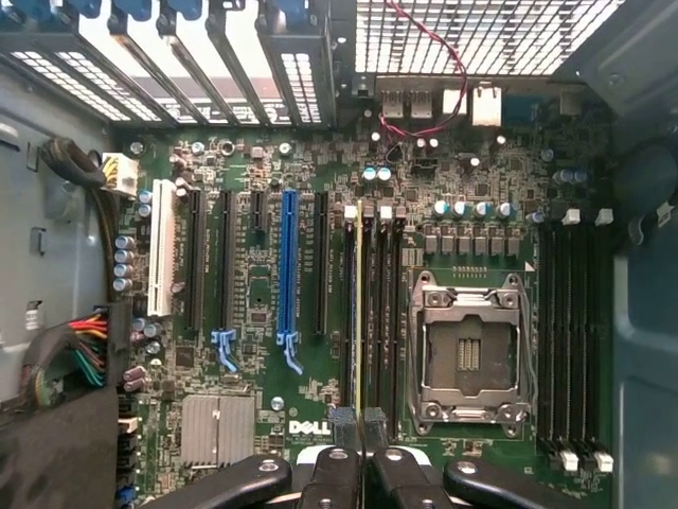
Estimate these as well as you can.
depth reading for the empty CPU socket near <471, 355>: 26.6 centimeters
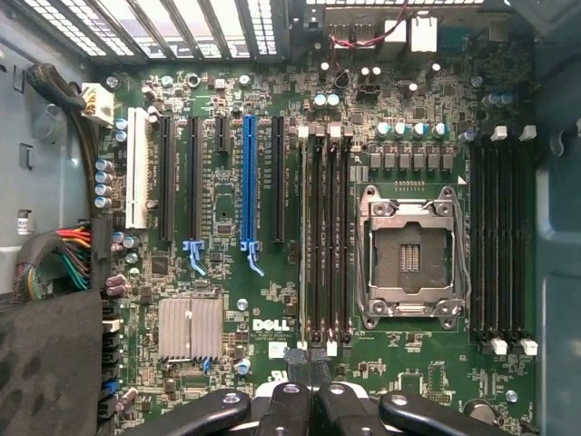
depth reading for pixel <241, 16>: 20.8 centimeters
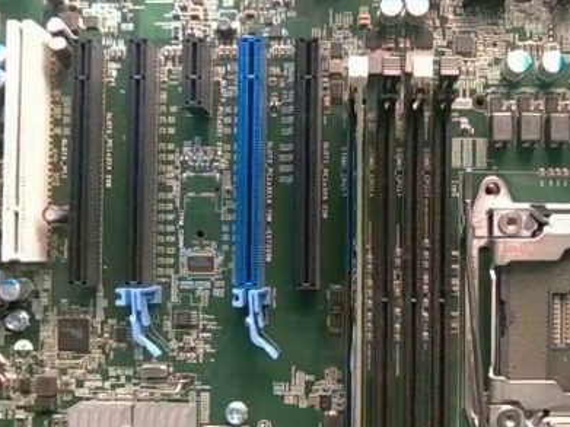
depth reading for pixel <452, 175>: 21.0 centimeters
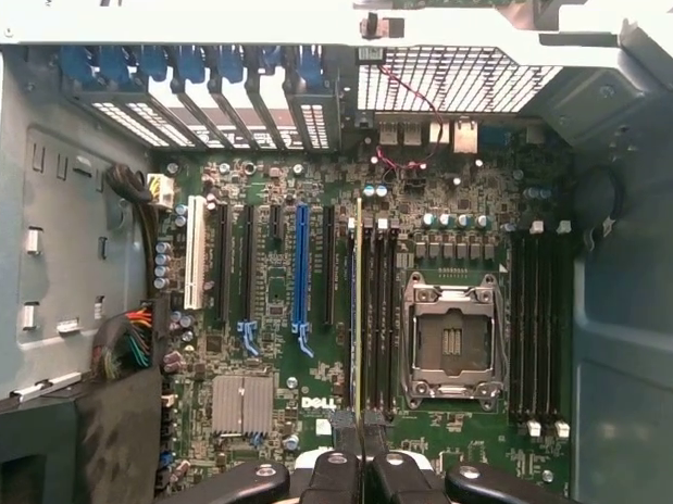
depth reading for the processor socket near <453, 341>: 32.5 centimeters
